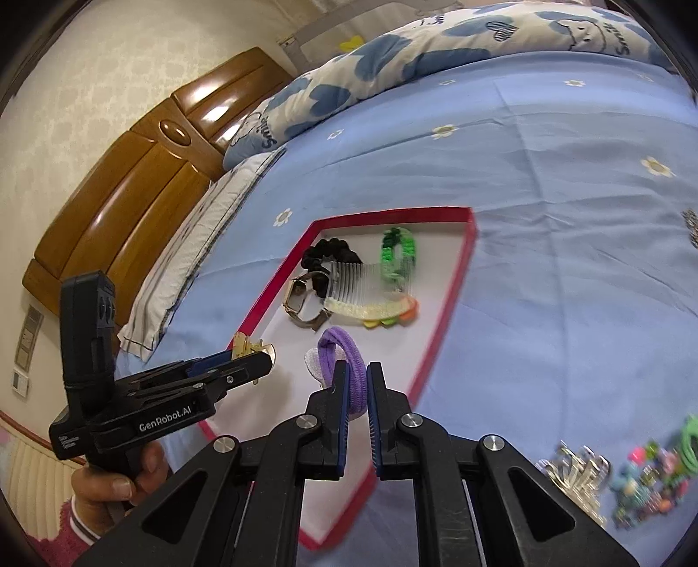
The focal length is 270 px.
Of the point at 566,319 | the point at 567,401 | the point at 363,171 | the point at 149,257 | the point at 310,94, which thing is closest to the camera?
the point at 567,401

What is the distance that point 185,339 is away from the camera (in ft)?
1.389

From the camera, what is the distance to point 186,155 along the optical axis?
870 millimetres

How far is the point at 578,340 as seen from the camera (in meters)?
0.130

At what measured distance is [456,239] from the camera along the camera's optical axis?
231 millimetres

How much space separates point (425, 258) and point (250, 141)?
3.029 feet

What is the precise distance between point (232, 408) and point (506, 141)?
46.4 centimetres

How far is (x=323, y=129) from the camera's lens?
69.5 cm

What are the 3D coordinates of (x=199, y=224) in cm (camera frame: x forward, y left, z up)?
(63.3, 43.1, 20.8)

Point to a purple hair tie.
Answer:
[357,378]

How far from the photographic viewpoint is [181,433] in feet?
0.912

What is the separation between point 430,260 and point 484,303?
0.067 m

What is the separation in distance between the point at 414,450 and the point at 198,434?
0.303 m

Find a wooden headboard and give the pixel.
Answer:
[130,187]

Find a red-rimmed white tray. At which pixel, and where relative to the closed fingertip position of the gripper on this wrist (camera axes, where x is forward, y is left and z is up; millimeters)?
[441,331], offset (50, -58, 15)

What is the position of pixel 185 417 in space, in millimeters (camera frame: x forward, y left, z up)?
(113, 91, -63)

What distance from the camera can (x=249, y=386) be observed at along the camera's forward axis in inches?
10.32

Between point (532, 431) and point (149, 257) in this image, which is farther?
point (149, 257)

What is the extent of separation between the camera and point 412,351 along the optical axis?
0.639 feet

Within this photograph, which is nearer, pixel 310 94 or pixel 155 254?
pixel 310 94
